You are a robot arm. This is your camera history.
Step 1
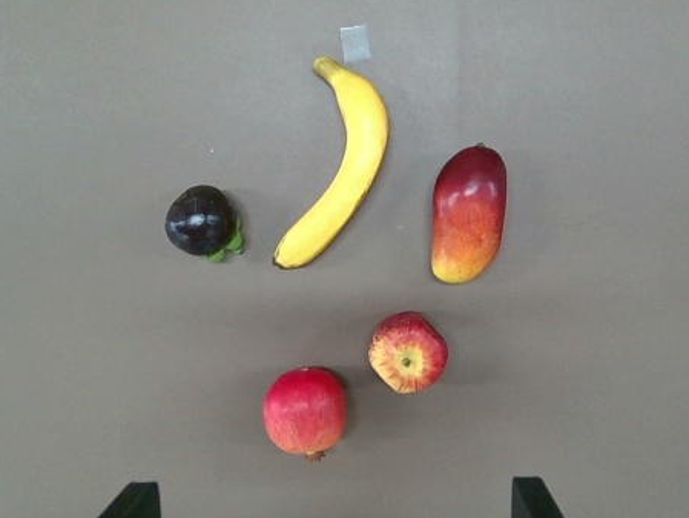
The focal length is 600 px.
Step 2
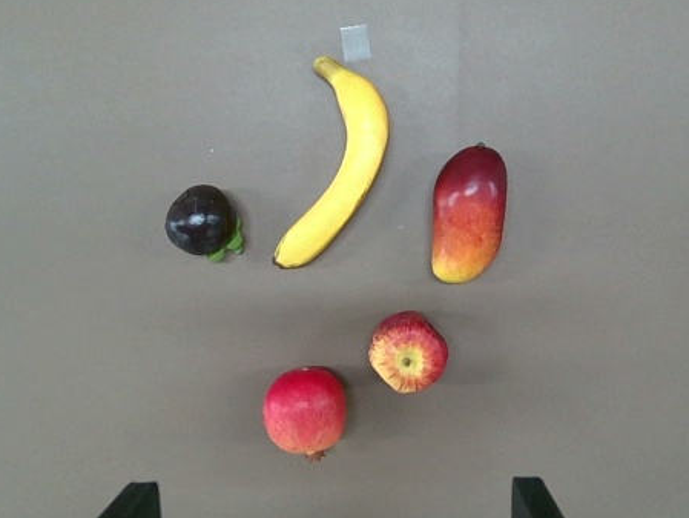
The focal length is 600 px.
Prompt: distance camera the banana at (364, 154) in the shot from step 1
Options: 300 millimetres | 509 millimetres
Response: 509 millimetres

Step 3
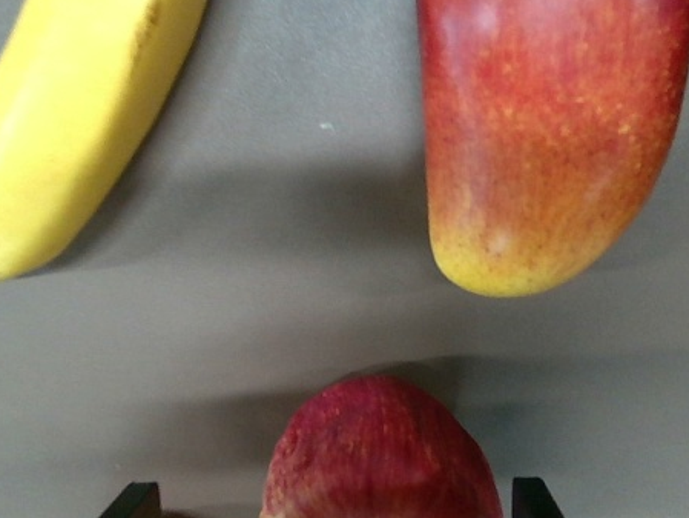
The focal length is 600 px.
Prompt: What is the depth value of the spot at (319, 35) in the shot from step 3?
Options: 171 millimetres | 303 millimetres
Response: 171 millimetres

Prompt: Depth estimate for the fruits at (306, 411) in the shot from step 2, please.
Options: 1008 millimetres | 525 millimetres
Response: 525 millimetres

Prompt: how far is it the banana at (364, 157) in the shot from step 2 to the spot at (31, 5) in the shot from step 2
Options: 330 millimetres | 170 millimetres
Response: 330 millimetres

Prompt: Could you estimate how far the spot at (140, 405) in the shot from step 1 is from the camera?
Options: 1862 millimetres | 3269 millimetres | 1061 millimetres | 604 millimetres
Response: 604 millimetres

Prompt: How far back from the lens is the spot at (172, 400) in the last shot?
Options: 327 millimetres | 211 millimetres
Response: 211 millimetres

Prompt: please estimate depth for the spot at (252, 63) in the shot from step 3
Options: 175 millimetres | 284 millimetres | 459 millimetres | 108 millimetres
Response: 175 millimetres

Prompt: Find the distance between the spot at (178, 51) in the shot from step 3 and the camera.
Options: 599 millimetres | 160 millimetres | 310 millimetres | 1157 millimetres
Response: 160 millimetres

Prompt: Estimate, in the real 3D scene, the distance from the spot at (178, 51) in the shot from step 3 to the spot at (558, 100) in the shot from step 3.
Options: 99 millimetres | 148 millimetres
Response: 99 millimetres

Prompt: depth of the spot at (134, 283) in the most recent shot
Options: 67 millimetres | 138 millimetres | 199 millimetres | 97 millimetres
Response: 199 millimetres

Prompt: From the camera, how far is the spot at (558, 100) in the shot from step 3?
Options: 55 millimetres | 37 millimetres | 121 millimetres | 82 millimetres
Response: 121 millimetres

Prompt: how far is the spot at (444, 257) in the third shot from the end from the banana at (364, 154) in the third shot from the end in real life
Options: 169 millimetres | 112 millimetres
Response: 112 millimetres

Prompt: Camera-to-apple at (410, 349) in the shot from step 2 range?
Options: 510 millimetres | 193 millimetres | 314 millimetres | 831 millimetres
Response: 510 millimetres

